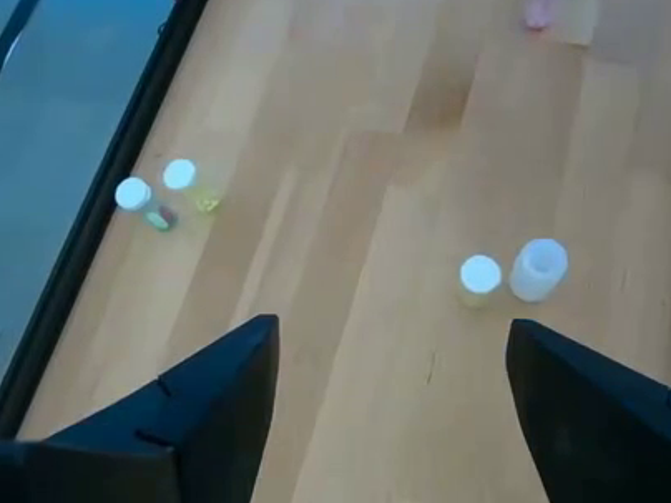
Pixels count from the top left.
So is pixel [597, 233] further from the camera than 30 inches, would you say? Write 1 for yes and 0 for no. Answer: 0
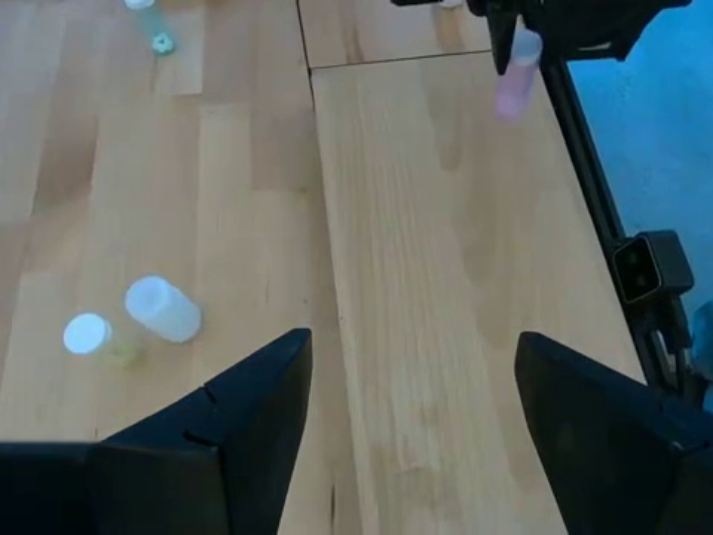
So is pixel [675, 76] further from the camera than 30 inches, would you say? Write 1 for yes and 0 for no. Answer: 1
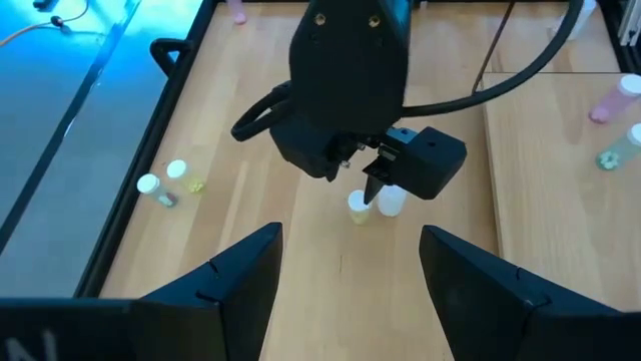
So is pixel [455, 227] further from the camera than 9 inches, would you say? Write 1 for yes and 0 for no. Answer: 1
